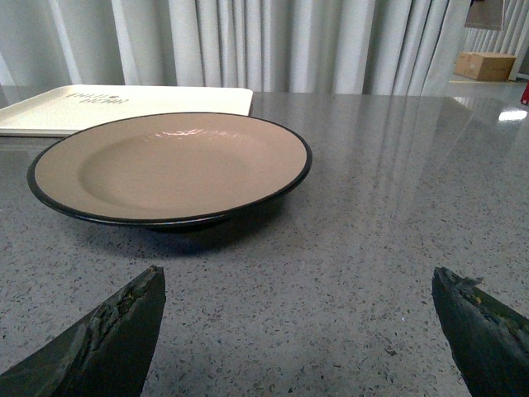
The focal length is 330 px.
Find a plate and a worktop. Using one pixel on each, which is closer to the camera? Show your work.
Plate: pixel (166, 161), depth ≈ 32.7 cm
Worktop: pixel (347, 249), depth ≈ 24.6 cm
Depths: 24.6 < 32.7
Answer: worktop
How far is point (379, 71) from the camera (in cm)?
69.5
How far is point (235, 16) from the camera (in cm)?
61.6
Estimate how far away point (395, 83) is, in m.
0.704
